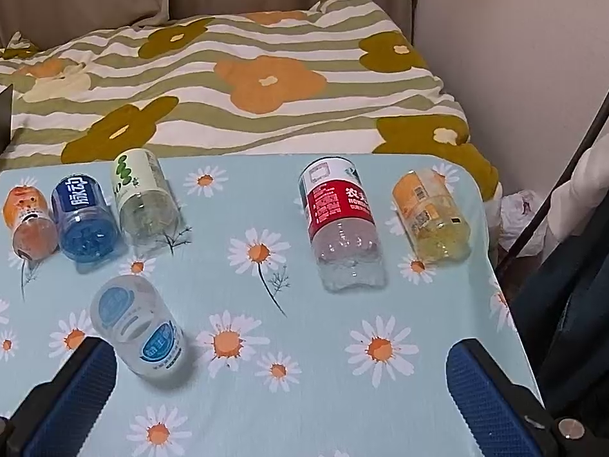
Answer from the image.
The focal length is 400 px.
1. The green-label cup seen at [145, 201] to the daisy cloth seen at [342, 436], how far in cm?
29.1
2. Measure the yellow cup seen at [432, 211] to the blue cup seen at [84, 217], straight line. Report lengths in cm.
34.6
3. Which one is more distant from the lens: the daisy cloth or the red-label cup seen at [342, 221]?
red-label cup
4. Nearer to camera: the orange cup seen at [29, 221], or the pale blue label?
pale blue label
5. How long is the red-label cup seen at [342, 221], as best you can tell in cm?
13.7
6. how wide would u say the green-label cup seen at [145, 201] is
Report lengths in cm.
6.1
